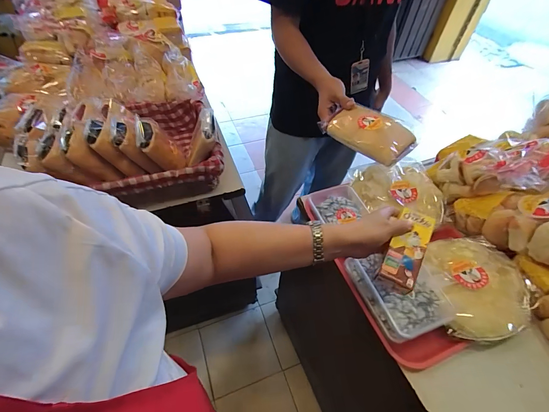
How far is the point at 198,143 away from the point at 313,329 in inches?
39.69

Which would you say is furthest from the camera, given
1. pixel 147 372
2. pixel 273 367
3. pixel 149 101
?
pixel 273 367

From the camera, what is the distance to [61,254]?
182 millimetres

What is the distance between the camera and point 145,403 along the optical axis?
7.79 inches

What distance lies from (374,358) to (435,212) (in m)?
0.80

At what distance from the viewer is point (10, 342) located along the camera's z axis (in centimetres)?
15.1

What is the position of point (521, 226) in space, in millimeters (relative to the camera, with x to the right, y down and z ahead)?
(484, 40, 574)

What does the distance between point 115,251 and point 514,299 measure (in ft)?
2.20

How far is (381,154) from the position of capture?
515 mm

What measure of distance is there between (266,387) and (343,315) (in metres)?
0.44

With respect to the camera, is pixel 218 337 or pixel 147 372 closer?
pixel 147 372

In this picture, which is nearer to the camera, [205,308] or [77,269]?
[77,269]

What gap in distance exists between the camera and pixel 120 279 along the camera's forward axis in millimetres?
209

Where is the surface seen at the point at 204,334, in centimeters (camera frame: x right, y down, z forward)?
(-32.3, 59.5, 136.0)

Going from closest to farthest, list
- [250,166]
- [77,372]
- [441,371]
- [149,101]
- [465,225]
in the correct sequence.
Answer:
[77,372] → [441,371] → [465,225] → [149,101] → [250,166]

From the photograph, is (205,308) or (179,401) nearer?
(179,401)

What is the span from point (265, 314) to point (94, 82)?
1.14 m

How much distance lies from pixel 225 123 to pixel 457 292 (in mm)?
2165

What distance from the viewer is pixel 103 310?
19.6cm

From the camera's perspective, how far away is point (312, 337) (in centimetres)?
130.3

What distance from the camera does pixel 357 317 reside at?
1259 millimetres

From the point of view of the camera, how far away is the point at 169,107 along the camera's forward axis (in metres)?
0.84

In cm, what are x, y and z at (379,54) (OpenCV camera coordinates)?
(32.2, -46.3, 89.5)
